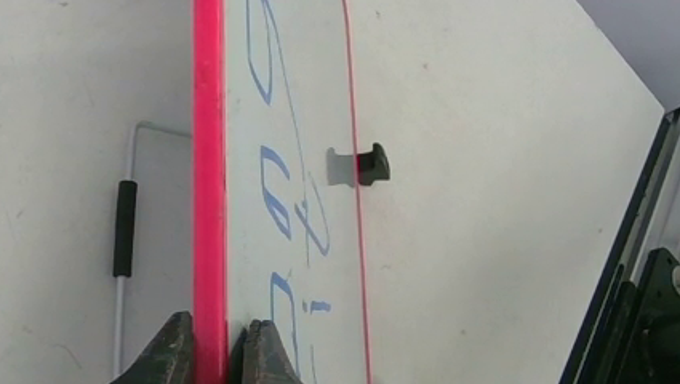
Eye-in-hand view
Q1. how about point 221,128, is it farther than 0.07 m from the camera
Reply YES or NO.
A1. YES.

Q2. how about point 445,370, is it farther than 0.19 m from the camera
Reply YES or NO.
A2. YES.

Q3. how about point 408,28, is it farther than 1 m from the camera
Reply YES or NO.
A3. NO.

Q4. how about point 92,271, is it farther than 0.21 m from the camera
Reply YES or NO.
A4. YES.

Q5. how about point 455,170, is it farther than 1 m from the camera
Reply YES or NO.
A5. NO.

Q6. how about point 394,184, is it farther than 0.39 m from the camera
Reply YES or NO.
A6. YES.

